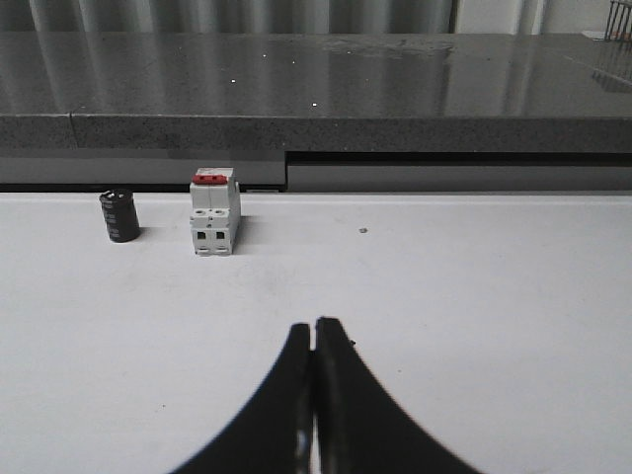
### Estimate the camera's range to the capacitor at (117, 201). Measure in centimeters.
47 cm.

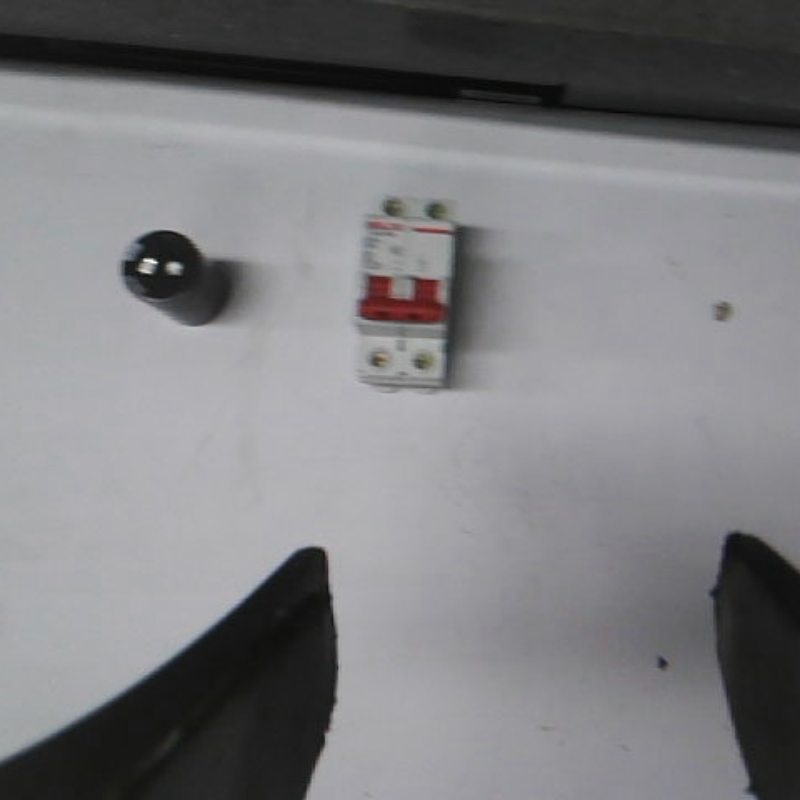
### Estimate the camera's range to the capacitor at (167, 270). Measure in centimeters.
32 cm.

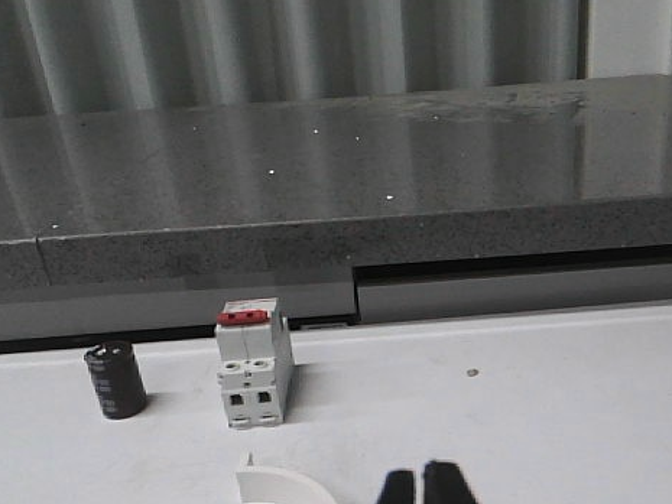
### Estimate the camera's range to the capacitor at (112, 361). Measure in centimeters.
47 cm.

